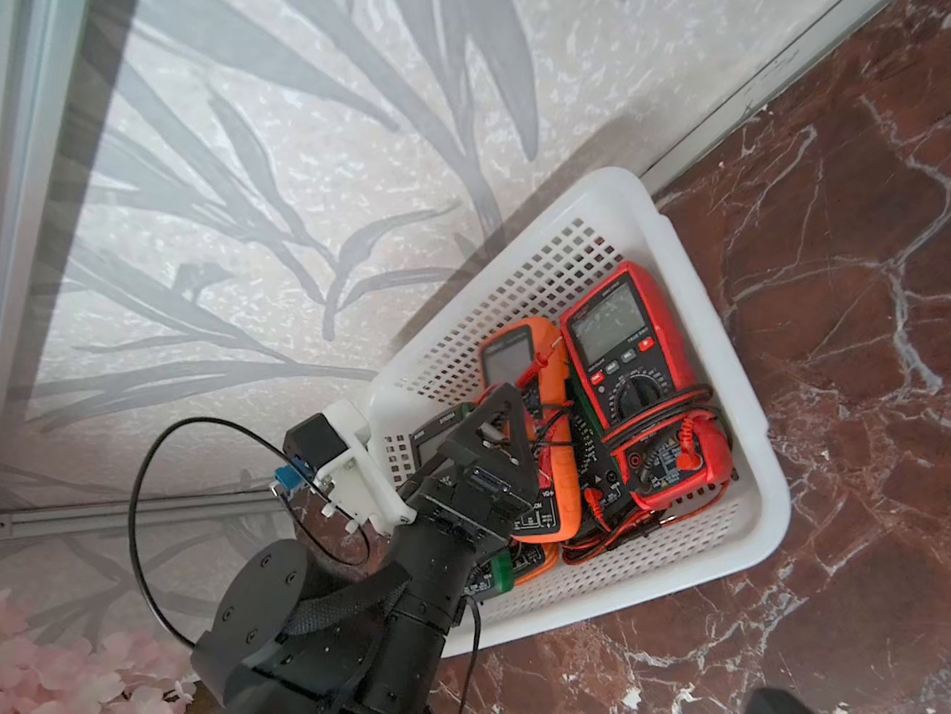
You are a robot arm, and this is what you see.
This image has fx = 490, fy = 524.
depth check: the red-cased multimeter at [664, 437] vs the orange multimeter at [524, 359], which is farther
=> The orange multimeter
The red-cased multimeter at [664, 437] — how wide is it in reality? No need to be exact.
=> ~8 centimeters
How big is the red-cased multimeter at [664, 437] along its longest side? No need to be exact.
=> ~17 centimeters
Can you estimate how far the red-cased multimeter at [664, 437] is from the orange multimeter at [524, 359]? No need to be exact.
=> ~13 centimeters
